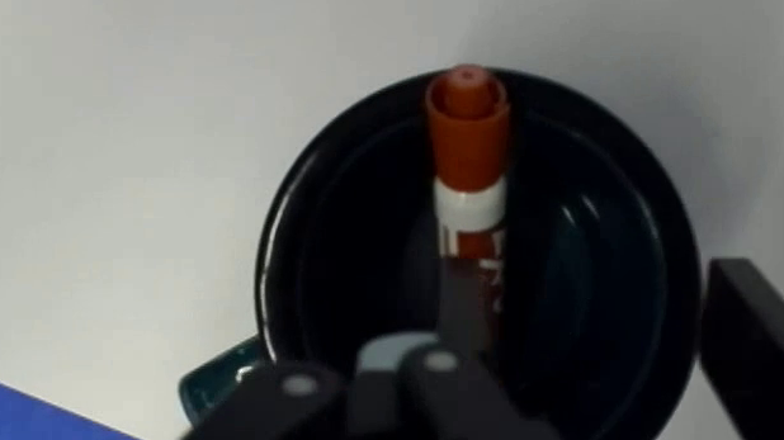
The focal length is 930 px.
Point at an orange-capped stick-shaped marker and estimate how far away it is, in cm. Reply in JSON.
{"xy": [464, 98], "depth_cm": 18.8}
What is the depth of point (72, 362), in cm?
31.0
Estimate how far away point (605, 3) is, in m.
0.31
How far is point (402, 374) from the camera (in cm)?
12.4
